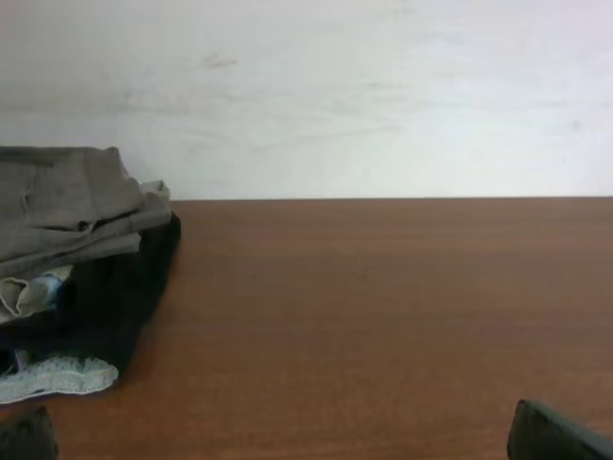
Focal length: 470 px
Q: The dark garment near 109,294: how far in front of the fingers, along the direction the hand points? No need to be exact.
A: 10 inches
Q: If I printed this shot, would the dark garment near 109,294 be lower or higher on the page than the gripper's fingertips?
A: higher
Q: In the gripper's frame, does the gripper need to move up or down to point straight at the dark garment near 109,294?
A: down
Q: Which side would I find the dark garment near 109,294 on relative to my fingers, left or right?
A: left
